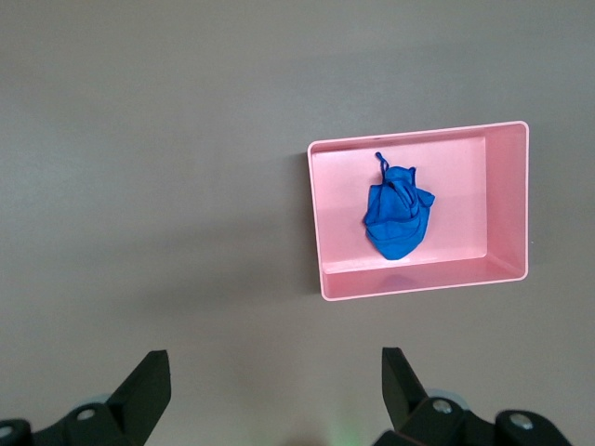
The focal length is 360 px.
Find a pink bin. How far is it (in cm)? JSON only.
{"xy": [474, 167], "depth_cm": 61.9}
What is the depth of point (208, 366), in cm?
67.5
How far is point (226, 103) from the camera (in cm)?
59.2
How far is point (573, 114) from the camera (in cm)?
60.5
